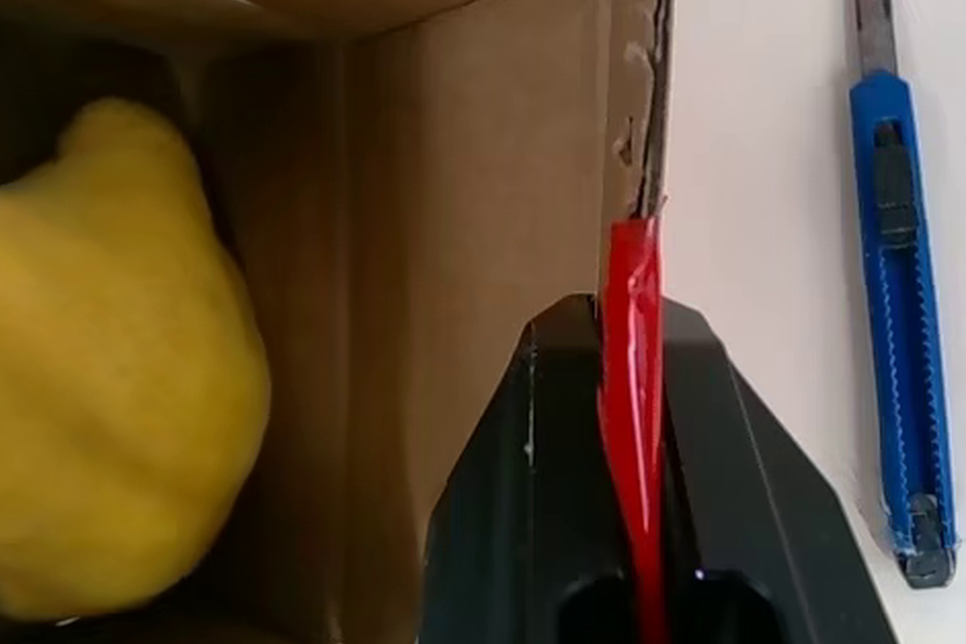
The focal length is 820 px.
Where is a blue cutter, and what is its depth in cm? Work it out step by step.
Position in the image: (913, 458)
Edge pixels: (863, 240), (928, 234)
Size in the image = √((928 - 863)² + (240 - 234)²) = 65 px
Real size ≈ 1.4 cm
Depth = focal length × real size / size in the image = 820 × 1.4 / 65 = 17.7 cm
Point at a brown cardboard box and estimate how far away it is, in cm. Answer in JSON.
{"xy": [417, 107], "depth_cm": 14.7}
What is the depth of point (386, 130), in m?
0.152
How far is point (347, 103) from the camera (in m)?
0.159
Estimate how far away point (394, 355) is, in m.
0.149
